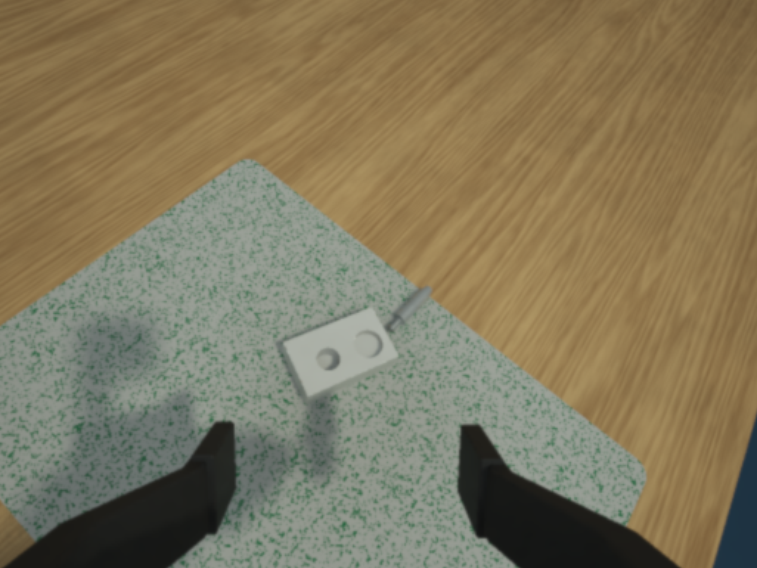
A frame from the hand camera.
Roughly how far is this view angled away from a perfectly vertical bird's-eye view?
31 deg
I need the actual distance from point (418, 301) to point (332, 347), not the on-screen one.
7 cm
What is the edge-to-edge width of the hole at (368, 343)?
2 cm
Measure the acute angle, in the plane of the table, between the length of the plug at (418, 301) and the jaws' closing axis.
49 deg
